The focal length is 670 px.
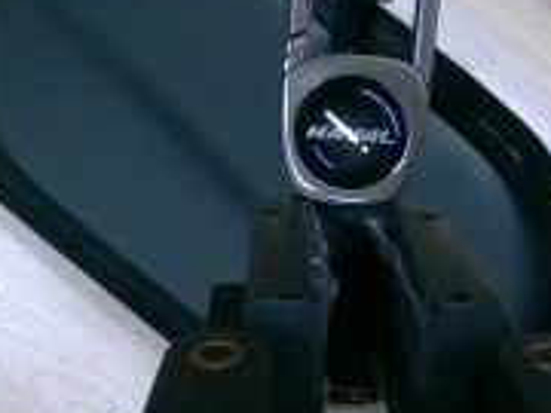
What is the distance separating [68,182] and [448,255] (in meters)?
0.234

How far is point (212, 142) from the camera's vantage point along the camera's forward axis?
0.955 feet

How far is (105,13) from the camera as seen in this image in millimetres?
296

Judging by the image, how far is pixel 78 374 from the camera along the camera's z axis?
287 mm

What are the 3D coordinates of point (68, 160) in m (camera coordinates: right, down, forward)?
(-0.090, -0.020, 0.292)

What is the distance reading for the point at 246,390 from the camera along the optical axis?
0.067 metres

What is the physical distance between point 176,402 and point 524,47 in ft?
0.901

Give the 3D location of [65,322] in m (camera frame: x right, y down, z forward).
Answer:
(-0.091, 0.050, 0.288)

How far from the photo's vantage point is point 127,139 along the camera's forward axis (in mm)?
292

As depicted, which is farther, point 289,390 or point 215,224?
point 215,224

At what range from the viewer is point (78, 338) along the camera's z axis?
28.8cm

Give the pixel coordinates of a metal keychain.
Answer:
[356,130]

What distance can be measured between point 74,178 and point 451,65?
166 mm

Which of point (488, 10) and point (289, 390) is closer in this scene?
point (289, 390)

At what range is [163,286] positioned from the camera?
0.942 feet

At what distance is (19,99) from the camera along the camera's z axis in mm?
295

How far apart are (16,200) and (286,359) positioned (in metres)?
0.231
